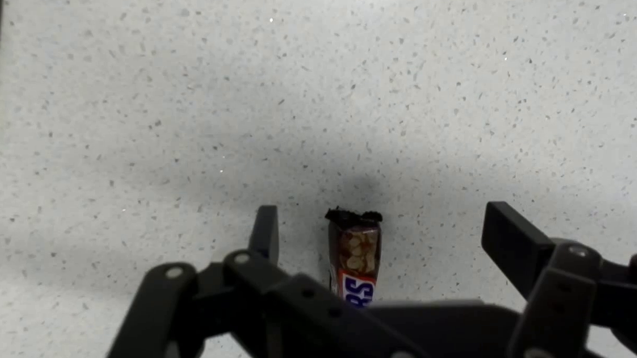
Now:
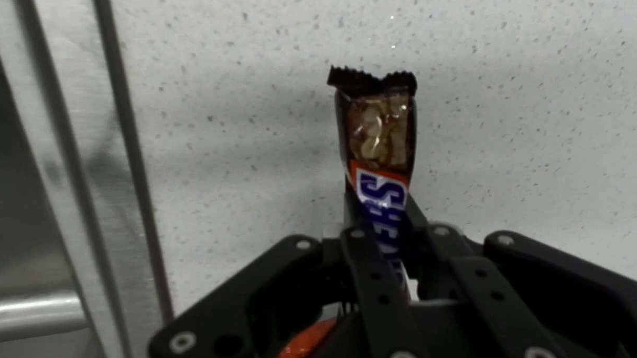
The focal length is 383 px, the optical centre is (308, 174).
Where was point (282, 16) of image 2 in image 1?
[145, 191]
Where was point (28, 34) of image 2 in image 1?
out of view
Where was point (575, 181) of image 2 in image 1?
out of view
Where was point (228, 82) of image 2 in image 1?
[79, 229]
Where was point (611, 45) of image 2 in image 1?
[445, 283]
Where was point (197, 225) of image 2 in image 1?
[11, 345]
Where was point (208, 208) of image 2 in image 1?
[27, 332]
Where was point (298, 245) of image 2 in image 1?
on the gripper
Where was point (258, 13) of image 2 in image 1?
[123, 183]
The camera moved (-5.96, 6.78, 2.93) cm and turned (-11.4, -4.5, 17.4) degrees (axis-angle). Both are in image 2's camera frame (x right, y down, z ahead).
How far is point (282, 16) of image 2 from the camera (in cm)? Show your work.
Match in image 1: (145, 191)
Lens distortion: small
Without the rotation = (145, 191) rotated by (11.4, 4.5, -17.4) degrees = (180, 159)
Shift in y = 159 − 16 = 143 px
Pixels from centre = 159 − 174 = -15 px
Depth = (focal length × move down − pixels from centre × move ahead) ÷ shift = (383 × 6.78 − (-15) × 2.93) ÷ 143 = (2596.74 − (-43.95)) ÷ 143 = 2640.69 ÷ 143 = 18.5 cm
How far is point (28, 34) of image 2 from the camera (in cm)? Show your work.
Match in image 1: out of view, so can't triangulate
Estimated depth ≈ 16.6 cm
